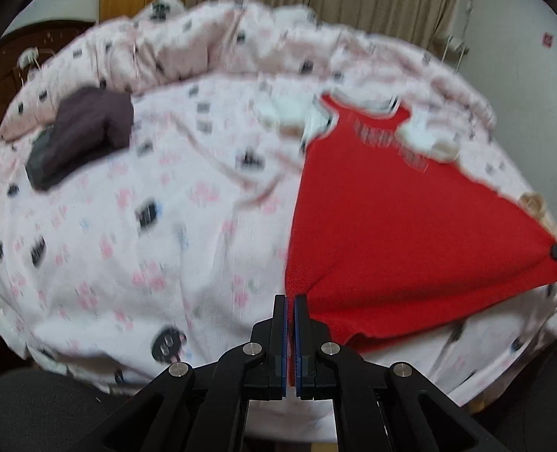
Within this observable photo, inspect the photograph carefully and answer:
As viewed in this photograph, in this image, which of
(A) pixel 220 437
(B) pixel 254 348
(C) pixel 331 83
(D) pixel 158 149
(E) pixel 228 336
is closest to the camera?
(A) pixel 220 437

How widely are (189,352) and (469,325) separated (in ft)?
0.739

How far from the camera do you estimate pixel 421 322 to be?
0.416 feet

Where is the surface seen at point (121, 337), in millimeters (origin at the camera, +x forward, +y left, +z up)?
(135, 121, -83)

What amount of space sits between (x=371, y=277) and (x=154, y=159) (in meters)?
0.242

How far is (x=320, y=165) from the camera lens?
0.214 meters

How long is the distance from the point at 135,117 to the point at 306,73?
363 millimetres

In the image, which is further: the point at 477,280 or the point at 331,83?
the point at 331,83

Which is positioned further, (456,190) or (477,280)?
(456,190)

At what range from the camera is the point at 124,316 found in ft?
0.466

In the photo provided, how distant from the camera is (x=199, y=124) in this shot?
0.301 m

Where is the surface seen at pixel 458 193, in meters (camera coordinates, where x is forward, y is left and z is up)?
(0.244, -0.240, 0.048)

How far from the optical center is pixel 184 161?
22.9cm

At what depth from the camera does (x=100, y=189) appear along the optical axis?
19.9 cm

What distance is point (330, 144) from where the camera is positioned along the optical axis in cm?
24.9

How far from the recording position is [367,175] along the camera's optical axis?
0.218 m

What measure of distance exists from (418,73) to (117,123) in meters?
0.701

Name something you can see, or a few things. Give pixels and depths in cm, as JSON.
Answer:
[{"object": "jersey", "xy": [393, 228], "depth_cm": 17.0}]
